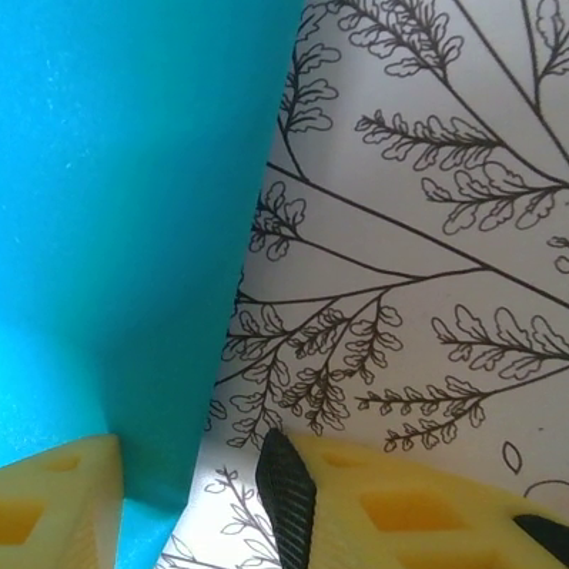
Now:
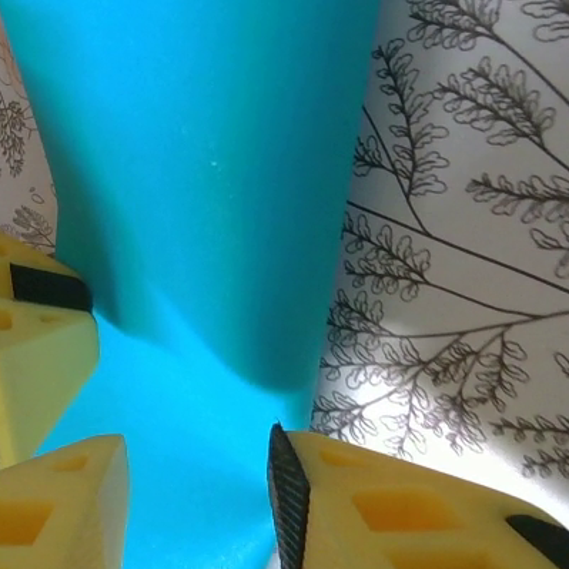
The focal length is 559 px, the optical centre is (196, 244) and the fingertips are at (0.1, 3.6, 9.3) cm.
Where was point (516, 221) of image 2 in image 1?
[408, 168]
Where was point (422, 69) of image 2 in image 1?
out of view
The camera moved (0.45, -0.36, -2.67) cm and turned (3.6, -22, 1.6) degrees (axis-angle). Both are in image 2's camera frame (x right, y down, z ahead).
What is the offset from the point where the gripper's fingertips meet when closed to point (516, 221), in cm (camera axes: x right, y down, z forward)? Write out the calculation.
In image 1: (408, 168)
Lens distortion: small
With the camera's turn undone = (408, 168) rotated by (-3.6, 22, -1.6) degrees = (707, 177)
Shift in x = 707 - 516 = 191 px
Pixels from centre = 707 - 196 = 511 px
Depth = (focal length * move right - pixels from centre * move ahead) / shift = (559 * 0.45 - 511 * (-2.67)) / 191 = (251.55 - (-1364.37)) / 191 = 1615.92 / 191 = 8.5 cm
Right of the camera = (x - centre x) * depth / focal length = (516 - 196) * 8.5 / 559 = 4.9 cm
Down from the camera = (y - centre y) * depth / focal length = (221 - 244) * 8.5 / 559 = -0.3 cm
From the fingertips = (right, down, depth) - fingertips = (4.9, -0.3, 8.5) - (0.1, 3.6, 9.3) = (4.8, -3.9, -0.8) cm
Between the fingers? no
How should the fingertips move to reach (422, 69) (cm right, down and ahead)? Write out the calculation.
In image 1: out of view, so can't triangulate
Estimated depth ~ 9.0 cm
Right of the camera = (x - centre x) * depth / focal length = (422 - 196) * 9.0 / 559 = 3.6 cm
Down from the camera = (y - centre y) * depth / focal length = (69 - 244) * 9.0 / 559 = -2.8 cm
From the fingertips = (right, down, depth) - fingertips = (3.6, -2.8, 9.0) - (0.1, 3.6, 9.3) = (3.5, -6.4, -0.3) cm
Between the fingers? no
